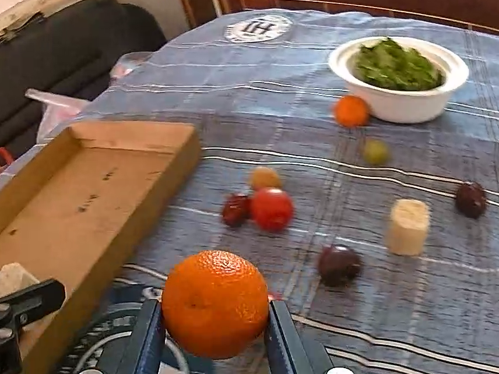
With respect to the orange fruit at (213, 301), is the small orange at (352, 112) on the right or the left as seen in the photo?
right
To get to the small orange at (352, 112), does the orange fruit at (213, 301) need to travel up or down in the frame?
up
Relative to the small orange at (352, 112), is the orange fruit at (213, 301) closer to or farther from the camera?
closer
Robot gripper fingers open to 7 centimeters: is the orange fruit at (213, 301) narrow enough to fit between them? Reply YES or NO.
YES.
